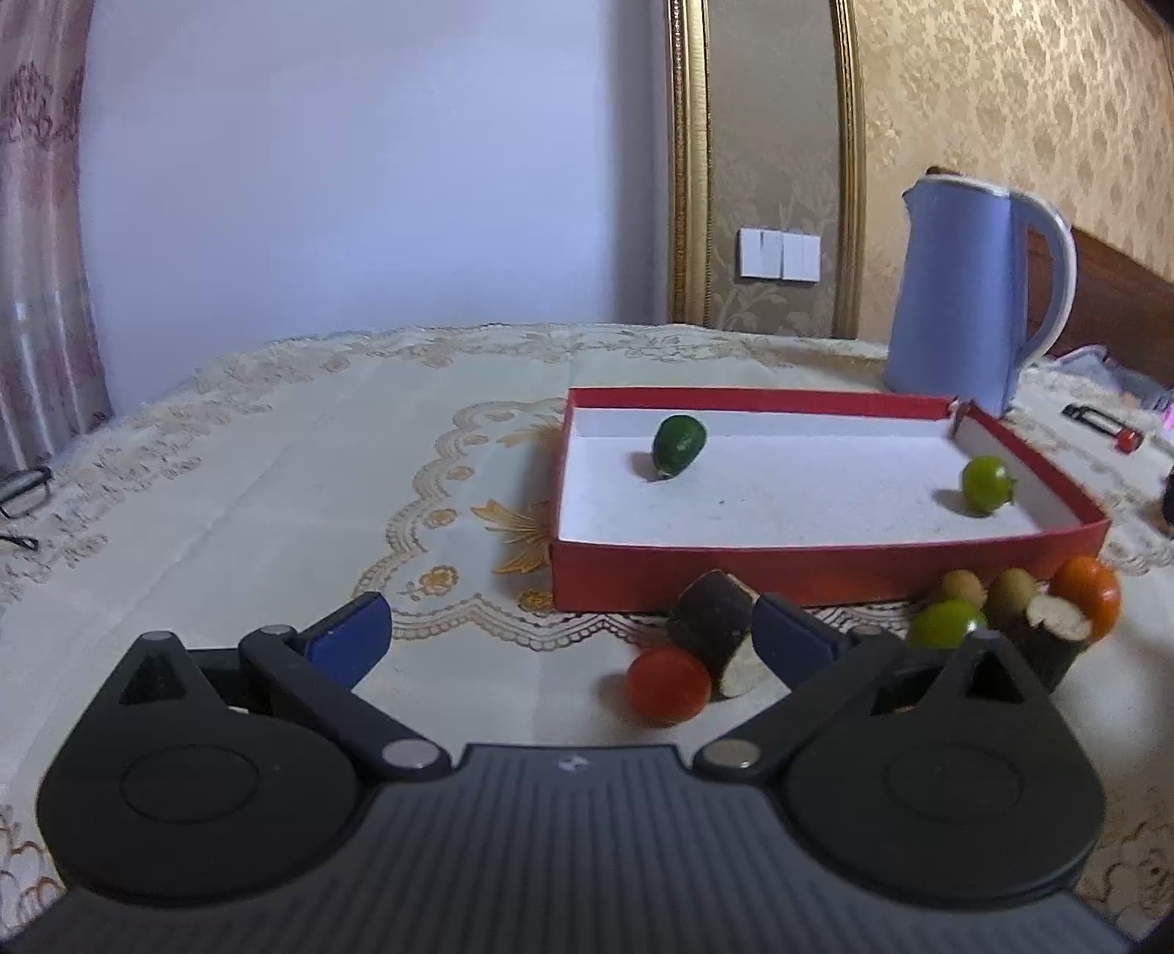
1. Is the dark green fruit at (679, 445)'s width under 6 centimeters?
yep
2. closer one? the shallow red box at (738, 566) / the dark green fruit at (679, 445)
shallow red box
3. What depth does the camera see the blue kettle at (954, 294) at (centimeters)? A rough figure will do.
41
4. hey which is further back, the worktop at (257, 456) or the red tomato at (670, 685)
worktop
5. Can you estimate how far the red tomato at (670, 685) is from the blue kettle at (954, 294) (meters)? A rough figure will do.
0.48
